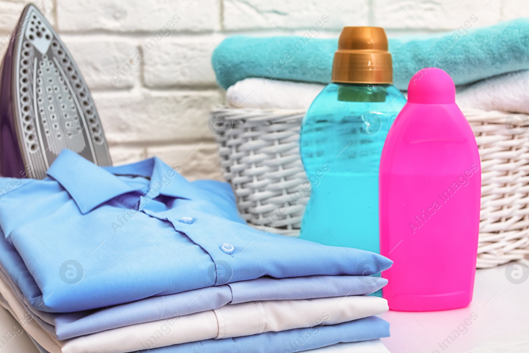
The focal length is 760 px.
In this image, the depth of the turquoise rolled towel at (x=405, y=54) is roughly 87 cm.
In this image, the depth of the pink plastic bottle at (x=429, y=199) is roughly 74 cm.
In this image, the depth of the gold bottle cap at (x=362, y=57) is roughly 76 cm.
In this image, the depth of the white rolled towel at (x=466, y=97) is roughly 89 cm.
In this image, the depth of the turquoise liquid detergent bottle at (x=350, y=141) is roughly 83 cm.
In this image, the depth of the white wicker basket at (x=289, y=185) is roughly 91 cm.
